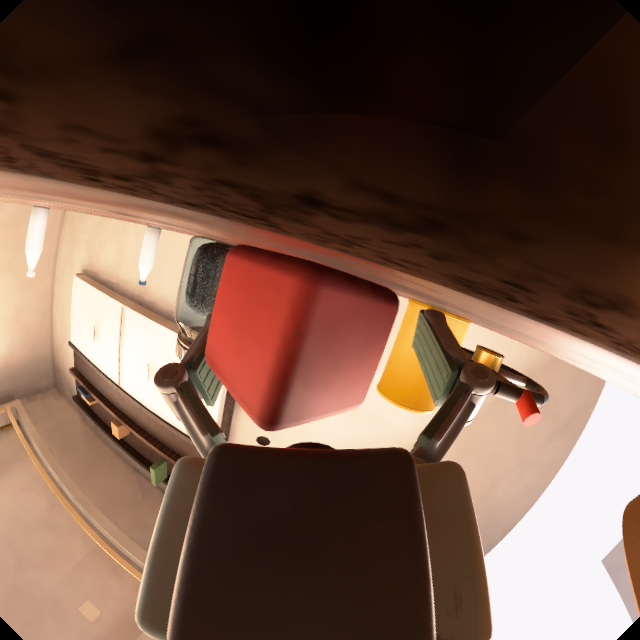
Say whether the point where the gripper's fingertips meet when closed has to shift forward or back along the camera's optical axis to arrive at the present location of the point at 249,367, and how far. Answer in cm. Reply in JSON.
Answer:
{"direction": "back", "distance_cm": 6.5}

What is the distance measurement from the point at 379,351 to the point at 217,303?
0.06 meters

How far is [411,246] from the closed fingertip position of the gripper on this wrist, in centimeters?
11.2

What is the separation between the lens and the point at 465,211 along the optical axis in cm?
8.7

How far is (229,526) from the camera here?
2.4 cm

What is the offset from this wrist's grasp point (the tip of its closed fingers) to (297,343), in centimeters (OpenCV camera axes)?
(-0.8, 0.1, -7.4)

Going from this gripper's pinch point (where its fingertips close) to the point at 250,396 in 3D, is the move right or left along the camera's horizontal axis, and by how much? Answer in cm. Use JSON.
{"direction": "left", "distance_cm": 2.2}

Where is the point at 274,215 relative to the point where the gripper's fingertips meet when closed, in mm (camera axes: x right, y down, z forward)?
(-49, -110, 114)

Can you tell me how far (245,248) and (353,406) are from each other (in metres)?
0.07

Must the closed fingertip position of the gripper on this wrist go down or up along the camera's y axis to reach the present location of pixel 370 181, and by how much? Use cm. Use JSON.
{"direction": "up", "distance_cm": 6.0}

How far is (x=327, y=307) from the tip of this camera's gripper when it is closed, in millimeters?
72

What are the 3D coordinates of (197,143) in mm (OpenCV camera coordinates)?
(-54, -78, 90)

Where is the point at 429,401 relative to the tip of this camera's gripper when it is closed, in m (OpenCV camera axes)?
(0.092, 0.066, 0.071)

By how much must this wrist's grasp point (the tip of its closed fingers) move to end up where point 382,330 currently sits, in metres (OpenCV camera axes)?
(0.019, -0.001, -0.049)

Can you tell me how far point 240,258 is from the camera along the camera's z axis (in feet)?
0.26

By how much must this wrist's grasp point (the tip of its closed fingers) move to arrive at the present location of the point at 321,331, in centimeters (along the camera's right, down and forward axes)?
(-0.2, -0.1, -7.0)

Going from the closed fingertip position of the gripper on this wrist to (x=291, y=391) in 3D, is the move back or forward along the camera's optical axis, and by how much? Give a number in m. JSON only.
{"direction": "back", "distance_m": 0.070}

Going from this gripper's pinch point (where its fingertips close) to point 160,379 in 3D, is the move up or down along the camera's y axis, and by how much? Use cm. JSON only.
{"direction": "down", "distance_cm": 1.9}

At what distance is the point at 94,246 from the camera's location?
1.64m

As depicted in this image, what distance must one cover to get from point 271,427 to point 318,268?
44mm
